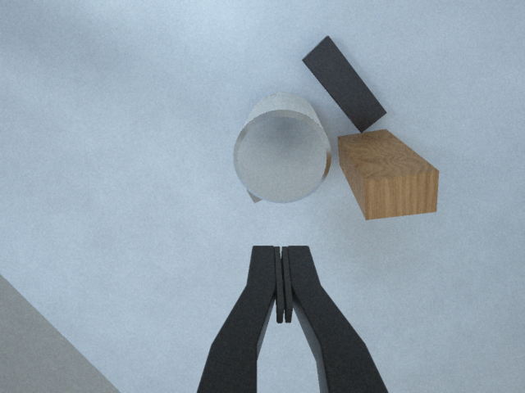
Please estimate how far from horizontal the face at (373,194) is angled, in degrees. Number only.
0
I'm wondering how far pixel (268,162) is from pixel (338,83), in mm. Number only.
120
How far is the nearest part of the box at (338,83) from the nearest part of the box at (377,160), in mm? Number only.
4
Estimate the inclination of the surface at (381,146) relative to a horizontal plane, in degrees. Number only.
90
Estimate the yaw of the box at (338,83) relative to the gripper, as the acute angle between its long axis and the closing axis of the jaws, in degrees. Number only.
46
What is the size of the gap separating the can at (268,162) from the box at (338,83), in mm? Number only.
20
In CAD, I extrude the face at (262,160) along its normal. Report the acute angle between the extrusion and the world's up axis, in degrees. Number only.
0
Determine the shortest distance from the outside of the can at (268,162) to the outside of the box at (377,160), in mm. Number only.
22
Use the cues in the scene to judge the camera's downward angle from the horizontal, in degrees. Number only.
64
